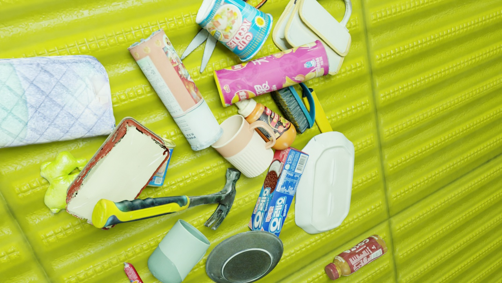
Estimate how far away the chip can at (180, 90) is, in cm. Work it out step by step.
Opposite edges: (144, 38), (212, 144)
Real size across the line of sight ~ 22.5 cm
Size in pixels = sqrt((212 - 144)**2 + (144 - 38)**2) = 126 px
Focal length ~ 360 px
Depth = focal length * real size / size in pixels = 360 * 22.5 / 126 = 64.3 cm
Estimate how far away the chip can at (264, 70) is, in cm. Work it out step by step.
Opposite edges: (217, 89), (327, 54)
Real size across the line of sight ~ 21.8 cm
Size in pixels = sqrt((327 - 217)**2 + (89 - 54)**2) = 115 px
Depth = focal length * real size / size in pixels = 360 * 21.8 / 115 = 68.2 cm
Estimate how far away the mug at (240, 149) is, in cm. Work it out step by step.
Opposite edges: (222, 122), (270, 163)
Real size across the line of sight ~ 12.7 cm
Size in pixels = sqrt((270 - 222)**2 + (163 - 122)**2) = 63 px
Depth = focal length * real size / size in pixels = 360 * 12.7 / 63 = 72.6 cm
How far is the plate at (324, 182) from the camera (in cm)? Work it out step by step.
Opposite edges: (329, 131), (319, 233)
Real size across the line of sight ~ 24.4 cm
Size in pixels = sqrt((329 - 319)**2 + (233 - 131)**2) = 102 px
Depth = focal length * real size / size in pixels = 360 * 24.4 / 102 = 86.1 cm
